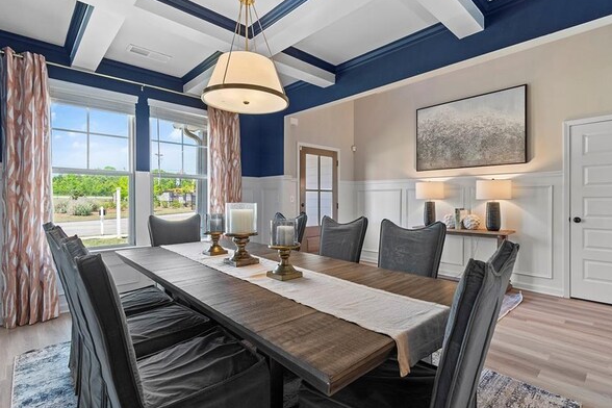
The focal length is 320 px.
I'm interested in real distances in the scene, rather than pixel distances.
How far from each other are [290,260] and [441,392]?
4.48 ft

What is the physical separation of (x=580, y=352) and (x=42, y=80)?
520cm

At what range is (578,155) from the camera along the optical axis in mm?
3485

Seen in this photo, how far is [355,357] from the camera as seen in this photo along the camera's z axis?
0.83m

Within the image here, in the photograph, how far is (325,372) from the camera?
758mm

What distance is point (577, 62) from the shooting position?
3527mm

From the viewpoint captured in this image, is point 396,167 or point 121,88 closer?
point 121,88

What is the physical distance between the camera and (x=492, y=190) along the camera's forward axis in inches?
150

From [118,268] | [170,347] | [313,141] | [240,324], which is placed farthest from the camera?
[313,141]

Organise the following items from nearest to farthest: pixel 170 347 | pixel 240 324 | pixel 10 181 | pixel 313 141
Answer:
1. pixel 240 324
2. pixel 170 347
3. pixel 10 181
4. pixel 313 141

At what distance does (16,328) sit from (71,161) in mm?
1662

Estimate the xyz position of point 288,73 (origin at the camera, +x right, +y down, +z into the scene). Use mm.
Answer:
(-178, -1392, 3393)

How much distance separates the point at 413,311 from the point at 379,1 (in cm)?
239

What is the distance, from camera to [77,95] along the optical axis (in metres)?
3.44

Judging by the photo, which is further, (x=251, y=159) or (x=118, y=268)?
(x=251, y=159)

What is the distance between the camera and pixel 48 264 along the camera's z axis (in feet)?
10.3

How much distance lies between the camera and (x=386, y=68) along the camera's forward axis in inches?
124

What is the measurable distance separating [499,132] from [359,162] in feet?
7.84

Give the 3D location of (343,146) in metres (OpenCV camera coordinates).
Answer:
(0.71, -1.07, 5.84)

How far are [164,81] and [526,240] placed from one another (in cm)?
498

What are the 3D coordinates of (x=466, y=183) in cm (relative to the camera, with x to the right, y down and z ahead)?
(228, -29, 440)

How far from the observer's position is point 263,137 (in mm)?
4883

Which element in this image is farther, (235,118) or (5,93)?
(235,118)
